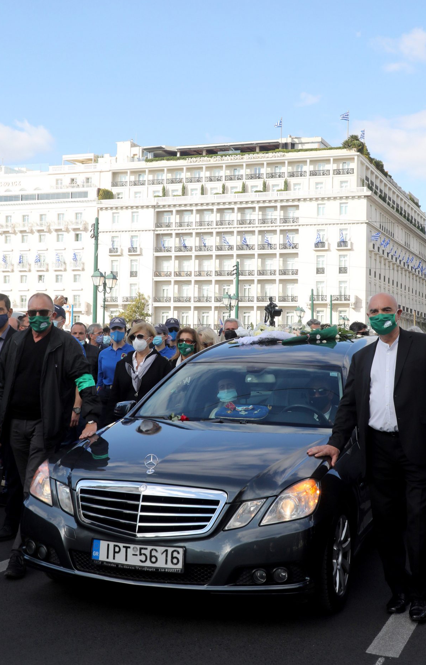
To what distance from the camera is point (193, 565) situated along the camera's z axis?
14.4 feet

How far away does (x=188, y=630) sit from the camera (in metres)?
4.55

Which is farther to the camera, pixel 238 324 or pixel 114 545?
pixel 238 324

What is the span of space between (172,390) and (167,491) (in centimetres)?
182

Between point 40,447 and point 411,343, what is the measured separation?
2.78 metres

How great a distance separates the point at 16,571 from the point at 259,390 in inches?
81.8

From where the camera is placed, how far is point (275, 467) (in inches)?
184

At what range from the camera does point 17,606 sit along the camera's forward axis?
4.96 m

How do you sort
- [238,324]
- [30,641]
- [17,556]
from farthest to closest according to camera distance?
[238,324], [17,556], [30,641]

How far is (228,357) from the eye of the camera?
21.5ft

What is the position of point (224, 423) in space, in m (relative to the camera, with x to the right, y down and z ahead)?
(0.08, 0.62, 5.63)

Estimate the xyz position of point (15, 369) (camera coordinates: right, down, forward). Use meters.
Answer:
(-1.45, 0.27, 6.20)

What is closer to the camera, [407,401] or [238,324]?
[407,401]

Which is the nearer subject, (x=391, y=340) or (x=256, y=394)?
(x=391, y=340)

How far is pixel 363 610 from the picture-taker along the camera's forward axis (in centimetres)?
500

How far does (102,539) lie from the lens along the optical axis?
4545 millimetres

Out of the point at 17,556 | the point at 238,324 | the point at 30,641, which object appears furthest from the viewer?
the point at 238,324

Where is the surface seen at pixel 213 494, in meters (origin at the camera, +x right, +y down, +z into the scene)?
(0.00, 0.86, 4.46)

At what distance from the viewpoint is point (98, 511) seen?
15.2 feet

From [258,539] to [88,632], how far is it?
1.06m

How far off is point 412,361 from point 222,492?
135 cm

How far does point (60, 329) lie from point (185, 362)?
1018mm

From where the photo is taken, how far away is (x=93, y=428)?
5.72 meters
